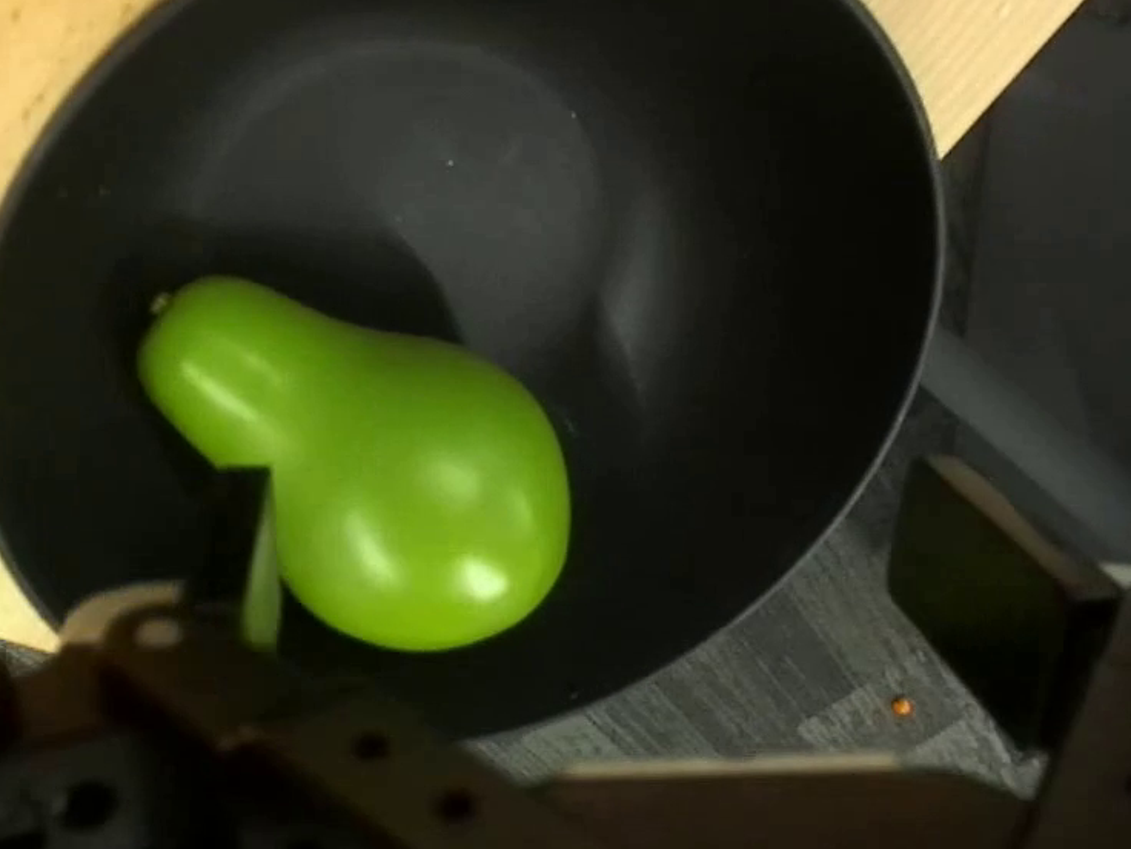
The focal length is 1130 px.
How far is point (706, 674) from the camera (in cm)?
176.3
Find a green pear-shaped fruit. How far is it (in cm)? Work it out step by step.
Position in the image: (424, 485)
Edge pixels: (257, 283), (509, 627)
Size in pixels = sqrt((509 - 257)^2 + (627 - 283)^2) = 426 px
Actual size: about 8.4 cm
Depth = focal length * actual size / size in pixels = 1130 * 8.4 / 426 = 22.3 cm
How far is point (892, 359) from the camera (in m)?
0.22
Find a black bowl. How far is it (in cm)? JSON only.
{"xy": [747, 300], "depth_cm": 24.1}
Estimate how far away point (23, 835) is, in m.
0.10
